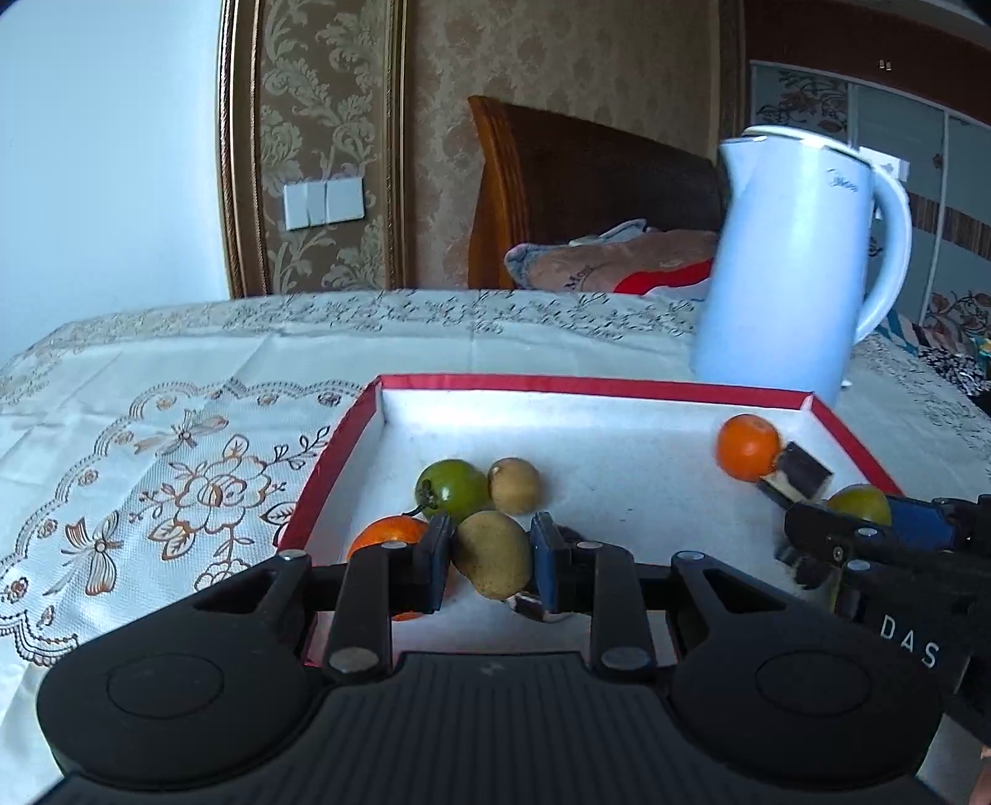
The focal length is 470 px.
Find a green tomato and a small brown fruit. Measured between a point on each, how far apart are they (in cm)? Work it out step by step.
Green tomato: pixel (451, 489), depth ≈ 21.1 cm
Small brown fruit: pixel (514, 485), depth ≈ 22.2 cm
Offset across the image ≈ 2.9 cm
Depth offset = 22.2 − 21.1 = 1.1 cm
Straight-line distance = √(offset across the image² + depth offset²) = √(2.9² + 1.1²) = 3.1 cm
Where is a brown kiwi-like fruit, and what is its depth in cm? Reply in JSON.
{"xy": [492, 551], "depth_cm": 13.5}
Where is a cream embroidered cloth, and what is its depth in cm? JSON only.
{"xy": [155, 433], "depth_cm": 28.4}
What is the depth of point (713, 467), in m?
0.266
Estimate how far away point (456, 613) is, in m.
0.182
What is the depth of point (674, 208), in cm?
173.9
